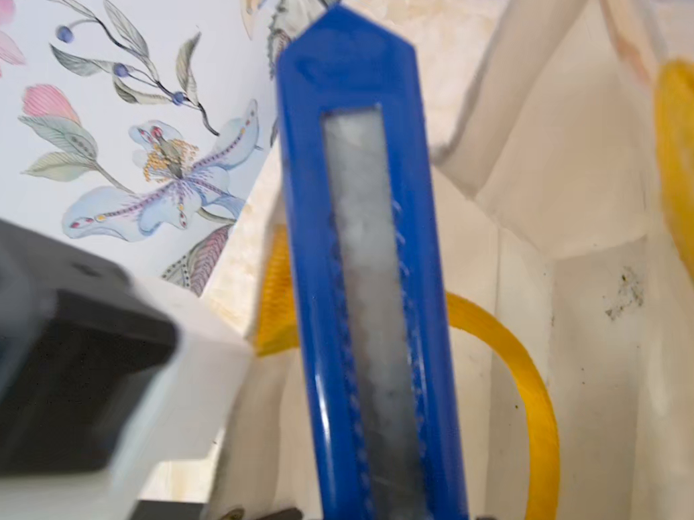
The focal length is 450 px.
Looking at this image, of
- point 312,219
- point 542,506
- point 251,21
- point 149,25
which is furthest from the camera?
point 251,21

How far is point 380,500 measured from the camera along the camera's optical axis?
3.21 inches

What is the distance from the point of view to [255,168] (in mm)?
582

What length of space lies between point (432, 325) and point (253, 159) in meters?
0.524

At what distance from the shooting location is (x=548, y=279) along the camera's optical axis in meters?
0.308

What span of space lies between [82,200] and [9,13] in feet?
0.475

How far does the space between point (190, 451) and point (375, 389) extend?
3.9 cm

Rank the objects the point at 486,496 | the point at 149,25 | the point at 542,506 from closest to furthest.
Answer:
the point at 542,506 < the point at 486,496 < the point at 149,25

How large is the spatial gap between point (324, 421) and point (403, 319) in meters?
0.023

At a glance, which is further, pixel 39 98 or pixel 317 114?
pixel 39 98

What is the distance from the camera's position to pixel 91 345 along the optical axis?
0.075m

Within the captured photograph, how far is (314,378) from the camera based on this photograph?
0.085 m

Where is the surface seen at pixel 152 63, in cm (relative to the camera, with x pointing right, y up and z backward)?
(-18.2, 17.3, -47.4)

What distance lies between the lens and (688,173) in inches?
3.11

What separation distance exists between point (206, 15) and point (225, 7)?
0.023 meters

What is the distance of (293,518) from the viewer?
15.5cm

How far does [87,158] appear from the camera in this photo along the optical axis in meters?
0.461

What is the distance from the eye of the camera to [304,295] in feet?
0.287

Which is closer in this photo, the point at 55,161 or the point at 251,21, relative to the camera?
the point at 55,161

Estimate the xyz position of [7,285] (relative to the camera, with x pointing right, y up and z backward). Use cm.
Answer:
(-5.1, -0.4, -7.6)

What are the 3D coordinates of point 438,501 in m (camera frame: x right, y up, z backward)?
(0.017, -0.042, -0.078)

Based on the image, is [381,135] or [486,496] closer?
[381,135]

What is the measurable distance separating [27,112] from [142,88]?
0.097 meters
